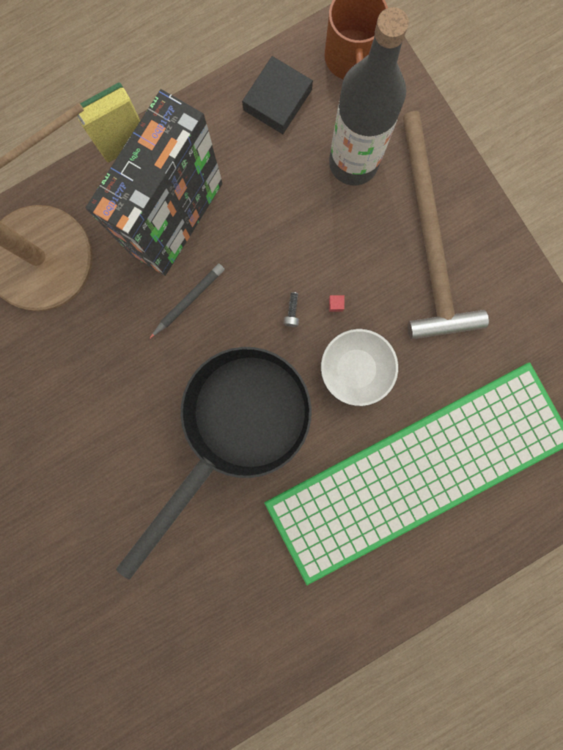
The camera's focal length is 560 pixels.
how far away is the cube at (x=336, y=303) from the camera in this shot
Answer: 80.8 centimeters
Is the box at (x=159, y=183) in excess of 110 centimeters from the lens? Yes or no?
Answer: No
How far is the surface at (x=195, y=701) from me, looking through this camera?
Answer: 79.1 centimeters
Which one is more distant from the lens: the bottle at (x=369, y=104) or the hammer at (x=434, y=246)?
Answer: The hammer
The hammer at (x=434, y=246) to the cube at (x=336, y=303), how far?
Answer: 16.3 centimeters
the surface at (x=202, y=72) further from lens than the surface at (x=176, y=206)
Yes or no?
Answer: Yes
